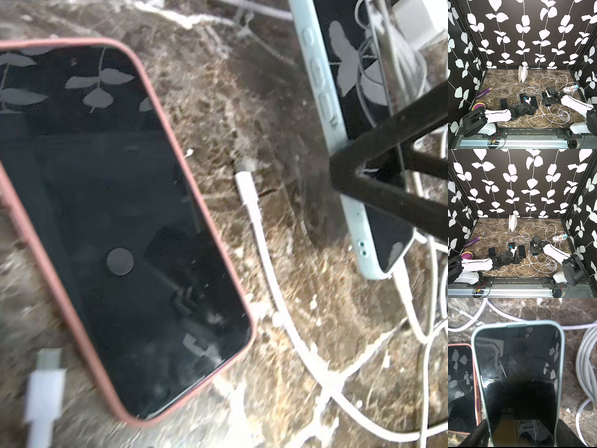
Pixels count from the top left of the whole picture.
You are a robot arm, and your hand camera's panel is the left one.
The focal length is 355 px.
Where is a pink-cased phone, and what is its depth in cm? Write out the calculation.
Position in the image: (96, 221)
Edges: (29, 249), (191, 173)
Size in pixels = sqrt((191 - 29)^2 + (249 - 173)^2) = 179 px
Actual size ≈ 7.5 cm
Depth = focal length * actual size / size in pixels = 355 * 7.5 / 179 = 14.9 cm
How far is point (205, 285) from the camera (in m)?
0.17
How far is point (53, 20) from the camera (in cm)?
16.0
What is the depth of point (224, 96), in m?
0.21
